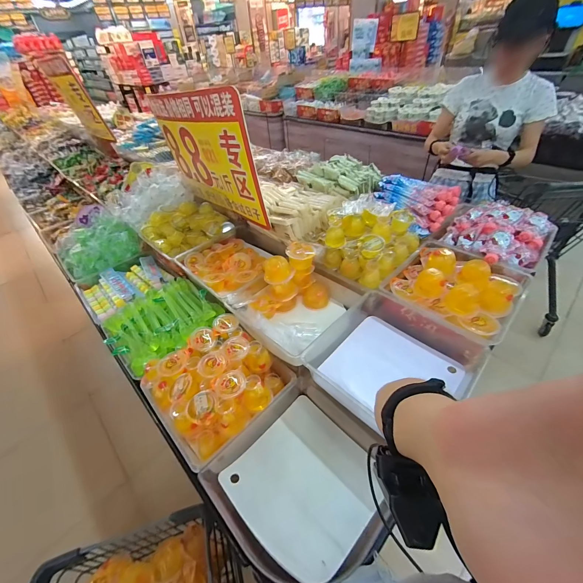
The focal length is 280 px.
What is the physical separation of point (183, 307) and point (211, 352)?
24.6 cm

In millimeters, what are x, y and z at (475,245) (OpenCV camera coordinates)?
(579, -145, 864)

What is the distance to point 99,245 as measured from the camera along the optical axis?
1.128m

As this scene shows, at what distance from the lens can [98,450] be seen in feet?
4.573

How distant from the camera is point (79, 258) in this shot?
1094mm

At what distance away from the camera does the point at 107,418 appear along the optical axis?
1523mm

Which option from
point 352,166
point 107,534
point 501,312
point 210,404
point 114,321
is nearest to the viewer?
point 210,404

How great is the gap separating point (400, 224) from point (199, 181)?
0.772 m

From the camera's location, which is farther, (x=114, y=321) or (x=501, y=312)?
(x=114, y=321)

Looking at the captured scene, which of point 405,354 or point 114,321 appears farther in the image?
point 114,321

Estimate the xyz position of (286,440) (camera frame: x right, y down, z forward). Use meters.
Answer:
(-0.013, 0.360, 0.666)

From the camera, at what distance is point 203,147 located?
0.872m

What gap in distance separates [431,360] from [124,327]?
87.0cm

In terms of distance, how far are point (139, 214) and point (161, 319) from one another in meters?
0.537

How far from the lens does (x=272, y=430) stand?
68.2 centimetres

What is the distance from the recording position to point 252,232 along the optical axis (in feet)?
3.585

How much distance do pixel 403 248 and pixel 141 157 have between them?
1516mm

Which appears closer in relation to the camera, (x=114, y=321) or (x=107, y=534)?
(x=114, y=321)

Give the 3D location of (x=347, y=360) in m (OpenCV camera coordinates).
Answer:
(0.147, 0.180, 0.720)

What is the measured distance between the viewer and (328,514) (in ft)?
1.816

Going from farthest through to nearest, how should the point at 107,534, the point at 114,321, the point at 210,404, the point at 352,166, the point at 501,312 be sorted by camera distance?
the point at 107,534
the point at 352,166
the point at 114,321
the point at 501,312
the point at 210,404

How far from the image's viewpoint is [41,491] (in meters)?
1.539

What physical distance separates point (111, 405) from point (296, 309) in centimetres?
140.4
